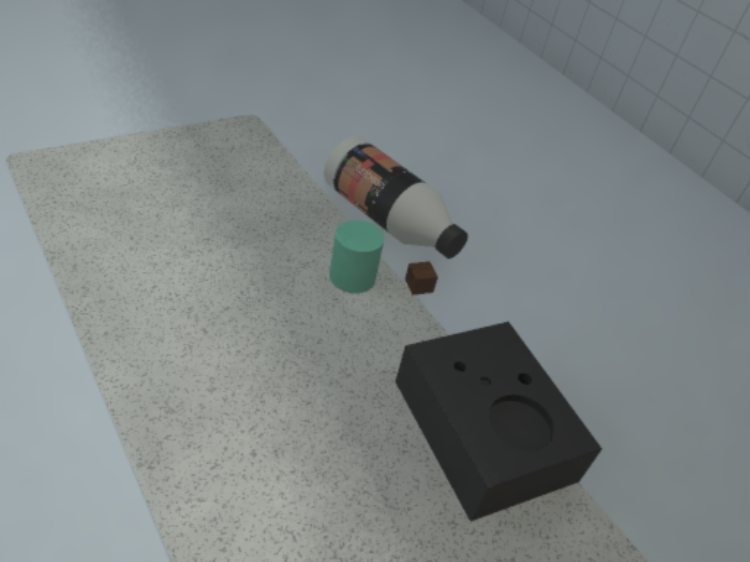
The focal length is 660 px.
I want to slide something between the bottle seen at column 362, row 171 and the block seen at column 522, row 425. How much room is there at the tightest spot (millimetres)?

102

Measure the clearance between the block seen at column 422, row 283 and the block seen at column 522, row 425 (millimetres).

82

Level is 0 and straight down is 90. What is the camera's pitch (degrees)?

42

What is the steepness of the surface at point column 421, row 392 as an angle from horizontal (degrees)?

90

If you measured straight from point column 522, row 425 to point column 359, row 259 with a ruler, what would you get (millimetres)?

191

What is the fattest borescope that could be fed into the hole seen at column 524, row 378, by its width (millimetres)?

11

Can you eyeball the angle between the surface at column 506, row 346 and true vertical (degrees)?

90

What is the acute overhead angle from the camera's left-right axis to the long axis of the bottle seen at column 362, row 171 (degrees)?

47

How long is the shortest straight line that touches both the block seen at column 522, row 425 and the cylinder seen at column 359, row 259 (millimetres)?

99

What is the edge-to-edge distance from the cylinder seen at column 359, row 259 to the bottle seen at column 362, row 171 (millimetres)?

34

